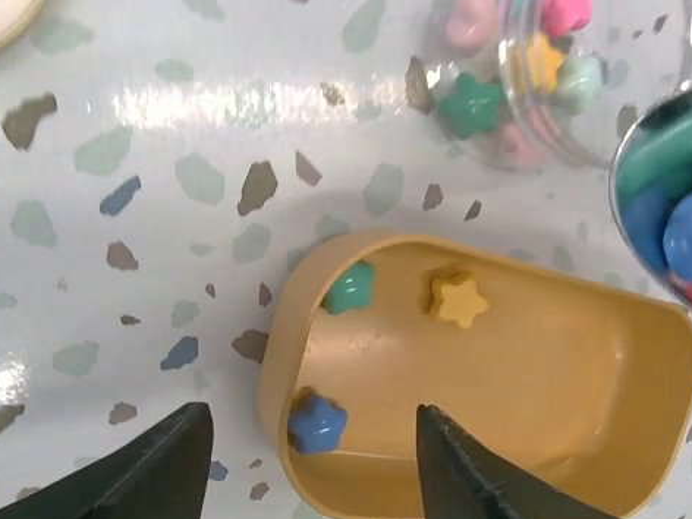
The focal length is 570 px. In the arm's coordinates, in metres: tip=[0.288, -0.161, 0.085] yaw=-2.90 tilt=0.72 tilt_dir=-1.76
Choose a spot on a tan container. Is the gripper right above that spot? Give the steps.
Tan container: pixel (573, 378)
Going straight down, the gripper lands at: (276, 376)
Gap right in the image ≈ 0.156 m
Gap up in the image ≈ -0.027 m
Image right, in the arm's axes = (cos(yaw), sin(yaw)) = (cos(-2.90), sin(-2.90)) = (-0.971, -0.239)
Image up, in the arm's axes = (-sin(yaw), cos(yaw)) = (0.239, -0.971)
Move = gap right × image right + gap up × image up = 0.156 × (-0.971, -0.239) + (-0.027) × (0.239, -0.971) = (-0.158, -0.011) m
Target = tip + move = (0.288, -0.161) + (-0.158, -0.011) = (0.130, -0.172) m
Length of the move = √((-0.158)² + (-0.011)²) = 0.158 m
Lined up (within 0.02 m)? 0.158 ≥ 0.02, so no
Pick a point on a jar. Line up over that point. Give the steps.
Jar: pixel (547, 56)
Going straight down, the gripper lands at: (276, 376)
Gap right in the image ≈ 0.109 m
Gap up in the image ≈ 0.109 m
Image right, in the arm's axes = (cos(yaw), sin(yaw)) = (cos(-2.90), sin(-2.90)) = (-0.971, -0.239)
Image up, in the arm's axes = (-sin(yaw), cos(yaw)) = (0.239, -0.971)
Move = gap right × image right + gap up × image up = 0.109 × (-0.971, -0.239) + 0.109 × (0.239, -0.971) = (-0.080, -0.132) m
Target = tip + move = (0.288, -0.161) + (-0.080, -0.132) = (0.208, -0.293) m
Length of the move = √((-0.080)² + (-0.132)²) = 0.154 m
Lined up already (within 0.02 m)? 0.154 ≥ 0.02, so no
